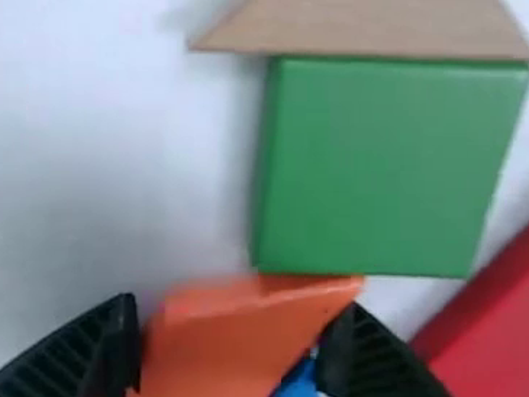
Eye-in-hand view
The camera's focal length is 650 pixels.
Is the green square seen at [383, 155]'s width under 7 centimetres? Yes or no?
yes
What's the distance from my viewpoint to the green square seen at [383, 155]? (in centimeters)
9.1 centimetres
